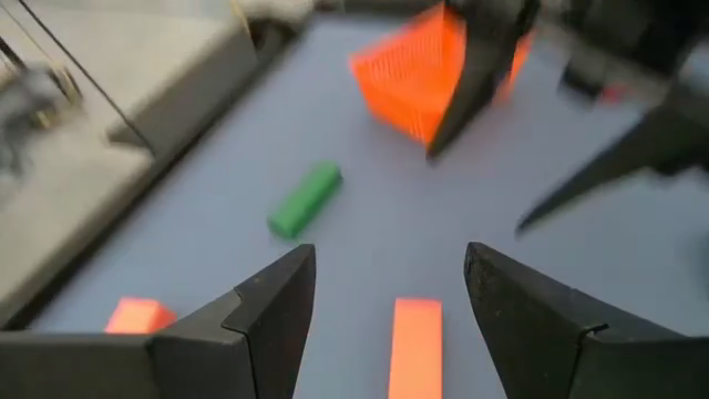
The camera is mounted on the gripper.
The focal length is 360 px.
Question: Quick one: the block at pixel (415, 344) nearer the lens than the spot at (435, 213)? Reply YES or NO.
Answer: YES

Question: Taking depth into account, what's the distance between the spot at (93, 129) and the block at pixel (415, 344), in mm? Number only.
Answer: 2493

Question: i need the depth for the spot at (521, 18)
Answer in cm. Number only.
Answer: 16.6

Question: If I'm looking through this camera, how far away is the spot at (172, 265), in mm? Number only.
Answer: 295

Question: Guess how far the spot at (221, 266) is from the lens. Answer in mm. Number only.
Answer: 287

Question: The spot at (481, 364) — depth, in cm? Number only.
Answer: 21.8

